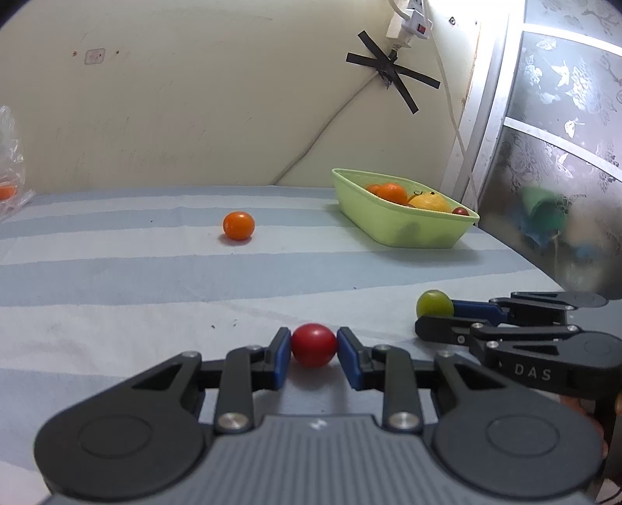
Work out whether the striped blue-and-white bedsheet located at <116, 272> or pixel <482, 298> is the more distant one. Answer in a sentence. Looking at the striped blue-and-white bedsheet located at <116, 272> and pixel <482, 298>, the one further back is pixel <482, 298>.
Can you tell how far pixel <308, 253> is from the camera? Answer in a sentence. Pixel <308, 253> sits 11.2 inches from the camera.
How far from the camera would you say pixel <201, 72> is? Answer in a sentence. Pixel <201, 72> lies at roughly 13.6 inches from the camera.
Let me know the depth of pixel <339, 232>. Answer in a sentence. From where the picture was taken, pixel <339, 232> is about 13.4 inches away.
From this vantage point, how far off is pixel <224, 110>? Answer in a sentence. In camera coordinates, pixel <224, 110> has a depth of 15.6 inches.
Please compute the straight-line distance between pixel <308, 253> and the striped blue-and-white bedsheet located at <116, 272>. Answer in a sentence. The segment joining pixel <308, 253> and the striped blue-and-white bedsheet located at <116, 272> has a length of 7.1 inches.
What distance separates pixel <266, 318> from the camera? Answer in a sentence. From where the picture was taken, pixel <266, 318> is about 7.6 inches away.
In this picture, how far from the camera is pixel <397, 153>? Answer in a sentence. The camera is separated from pixel <397, 153> by 22.7 inches.
